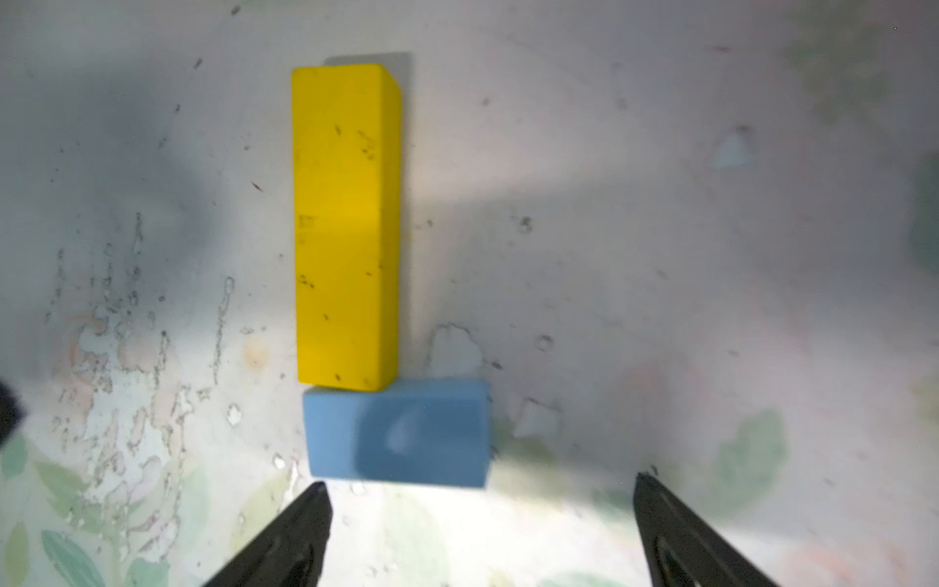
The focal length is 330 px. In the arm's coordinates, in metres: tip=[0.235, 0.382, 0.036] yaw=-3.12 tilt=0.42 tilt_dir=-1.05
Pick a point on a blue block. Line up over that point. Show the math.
Blue block: at (409, 433)
Where the gripper would land: (476, 481)
Offset right in the image ≈ -0.021 m
Offset up in the image ≈ 0.011 m
Image right, in the arm's axes = (cos(yaw), sin(yaw)) = (cos(-3.12), sin(-3.12)) = (-1.000, -0.022)
Image up, in the arm's axes = (-sin(yaw), cos(yaw)) = (0.022, -1.000)
Move = offset right * image right + offset up * image up = -0.021 * (-1.000, -0.022) + 0.011 * (0.022, -1.000) = (0.021, -0.011) m
Target = tip + move = (0.235, 0.382) + (0.021, -0.011) = (0.256, 0.371) m
Distance to move = sqrt(0.021^2 + (-0.011)^2) = 0.024 m
Already lined up (within 0.02 m)? 0.024 >= 0.02, so no
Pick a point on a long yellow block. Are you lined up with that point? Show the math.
Long yellow block: at (347, 101)
Where the gripper would land: (476, 481)
Offset right in the image ≈ -0.038 m
Offset up in the image ≈ 0.103 m
Image right, in the arm's axes = (cos(yaw), sin(yaw)) = (cos(-3.12), sin(-3.12)) = (-1.000, -0.022)
Image up, in the arm's axes = (-sin(yaw), cos(yaw)) = (0.022, -1.000)
Move = offset right * image right + offset up * image up = -0.038 * (-1.000, -0.022) + 0.103 * (0.022, -1.000) = (0.040, -0.102) m
Target = tip + move = (0.235, 0.382) + (0.040, -0.102) = (0.275, 0.280) m
Distance to move = sqrt(0.040^2 + (-0.102)^2) = 0.110 m
Lined up (within 0.02 m)? 0.110 >= 0.02, so no
